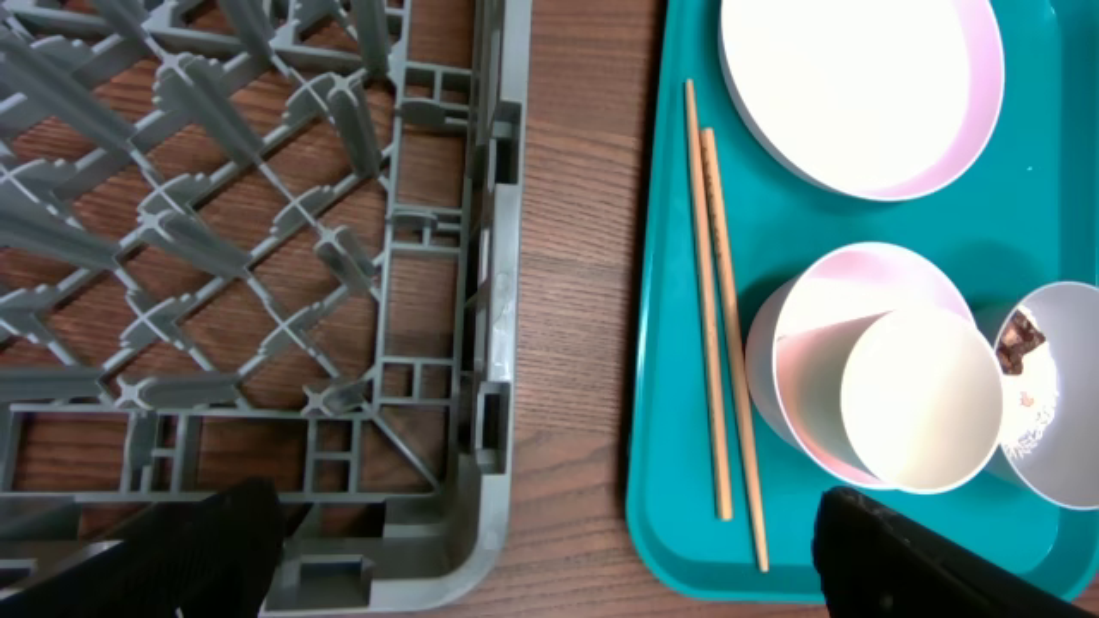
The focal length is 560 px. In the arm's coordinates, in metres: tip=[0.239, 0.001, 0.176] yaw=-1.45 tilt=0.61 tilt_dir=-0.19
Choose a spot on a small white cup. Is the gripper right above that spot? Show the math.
Small white cup: pixel (921, 392)
Spot straight below the gripper: (488, 443)
Offset right in the image ~ 0.179 m
Offset up in the image ~ 0.017 m
Image right, in the arm's axes = (cos(yaw), sin(yaw)) = (cos(-1.45), sin(-1.45)) = (0.121, -0.993)
Image up, in the arm's axes = (-sin(yaw), cos(yaw)) = (0.993, 0.121)
Move = offset right * image right + offset up * image up = 0.179 * (0.121, -0.993) + 0.017 * (0.993, 0.121) = (0.039, -0.176) m
Target = tip + move = (0.239, 0.001) + (0.039, -0.176) = (0.278, -0.175) m
Length of the move = sqrt(0.039**2 + (-0.176)**2) = 0.180 m
Lined up (within 0.02 m)? 0.180 >= 0.02, so no
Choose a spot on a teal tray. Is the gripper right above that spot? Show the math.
Teal tray: pixel (1001, 229)
Spot straight below the gripper: (488, 443)
Offset right in the image ~ 0.335 m
Offset up in the image ~ 0.119 m
Image right, in the arm's axes = (cos(yaw), sin(yaw)) = (cos(-1.45), sin(-1.45)) = (0.121, -0.993)
Image up, in the arm's axes = (-sin(yaw), cos(yaw)) = (0.993, 0.121)
Move = offset right * image right + offset up * image up = 0.335 * (0.121, -0.993) + 0.119 * (0.993, 0.121) = (0.159, -0.318) m
Target = tip + move = (0.239, 0.001) + (0.159, -0.318) = (0.398, -0.317) m
Length of the move = sqrt(0.159**2 + (-0.318)**2) = 0.356 m
Lined up (within 0.02 m)? 0.356 >= 0.02, so no
